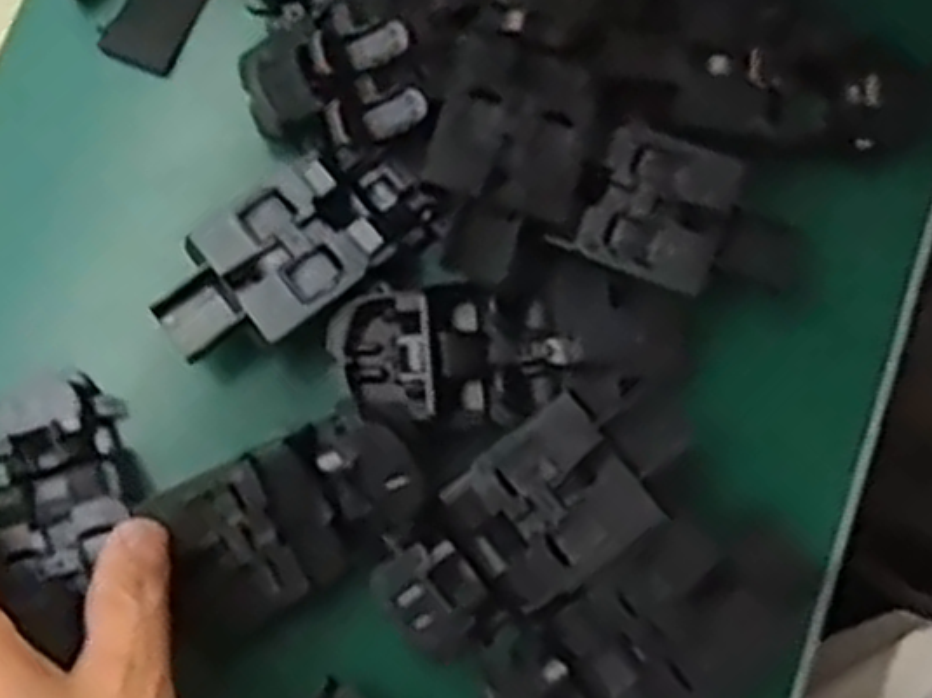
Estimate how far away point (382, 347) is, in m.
0.368
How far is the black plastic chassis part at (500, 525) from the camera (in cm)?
35.8
